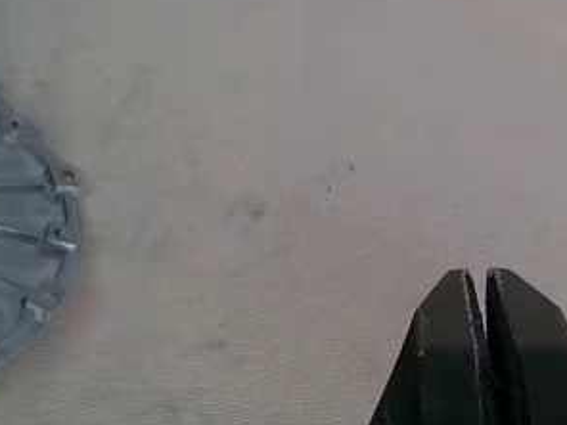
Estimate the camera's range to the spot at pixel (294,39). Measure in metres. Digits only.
0.211
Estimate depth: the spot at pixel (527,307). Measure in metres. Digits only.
0.086
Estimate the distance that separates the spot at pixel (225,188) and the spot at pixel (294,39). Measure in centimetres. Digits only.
5.1
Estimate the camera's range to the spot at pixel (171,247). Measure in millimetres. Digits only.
177
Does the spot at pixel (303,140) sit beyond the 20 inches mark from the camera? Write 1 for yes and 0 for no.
0
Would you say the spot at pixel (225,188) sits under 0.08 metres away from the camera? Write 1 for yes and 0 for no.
0
